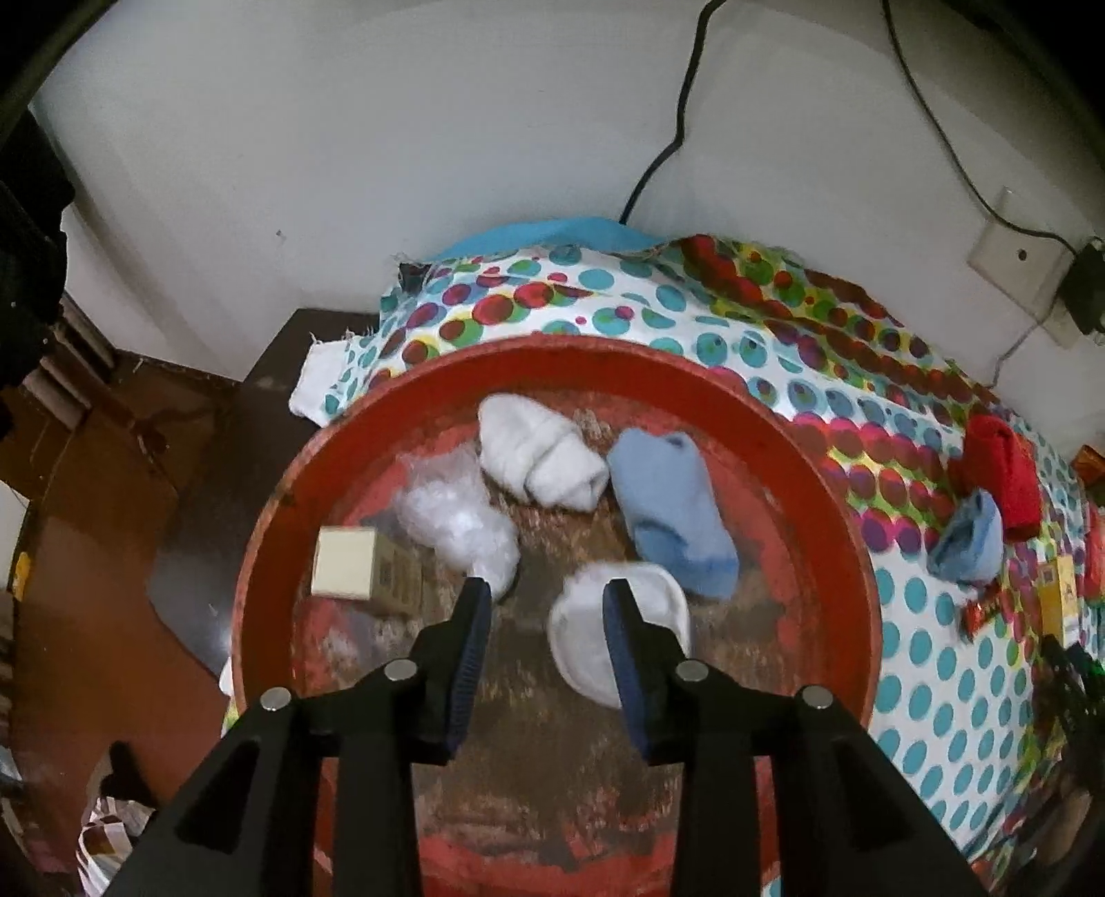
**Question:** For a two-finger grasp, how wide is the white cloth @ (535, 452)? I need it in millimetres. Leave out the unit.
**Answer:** 47

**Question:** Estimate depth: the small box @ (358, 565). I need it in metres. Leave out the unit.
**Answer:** 0.154

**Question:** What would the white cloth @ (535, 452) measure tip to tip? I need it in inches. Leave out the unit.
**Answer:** 2.7

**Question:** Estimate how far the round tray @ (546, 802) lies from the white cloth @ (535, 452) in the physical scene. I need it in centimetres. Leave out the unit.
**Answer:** 17.3

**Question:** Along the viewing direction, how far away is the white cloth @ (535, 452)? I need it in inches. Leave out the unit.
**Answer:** 8.0

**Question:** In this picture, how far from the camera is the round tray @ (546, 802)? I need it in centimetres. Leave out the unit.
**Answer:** 16.0

